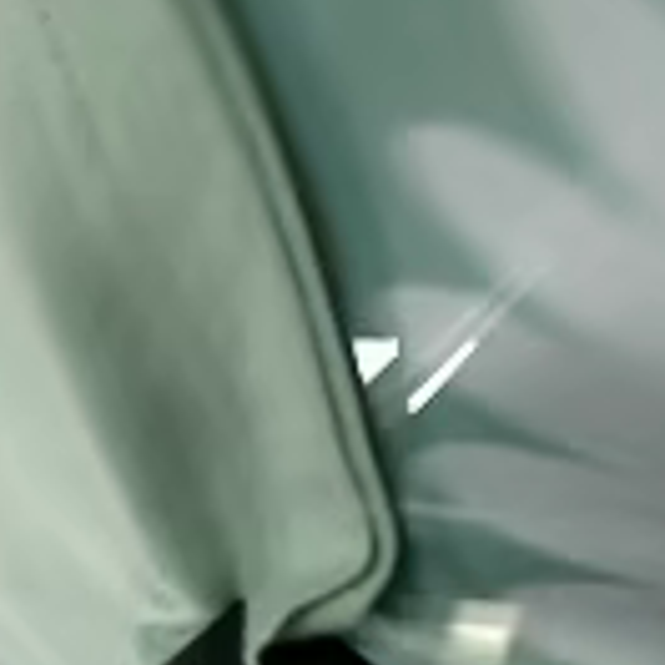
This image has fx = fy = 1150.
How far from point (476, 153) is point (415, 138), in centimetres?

0.7 centimetres.

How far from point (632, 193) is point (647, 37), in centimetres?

1.5 centimetres.

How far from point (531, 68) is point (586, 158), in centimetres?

1.0 centimetres.

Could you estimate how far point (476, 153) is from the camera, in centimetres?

11.5 centimetres.

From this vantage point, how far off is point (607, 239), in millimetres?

112 millimetres.

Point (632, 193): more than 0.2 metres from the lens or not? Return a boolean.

False

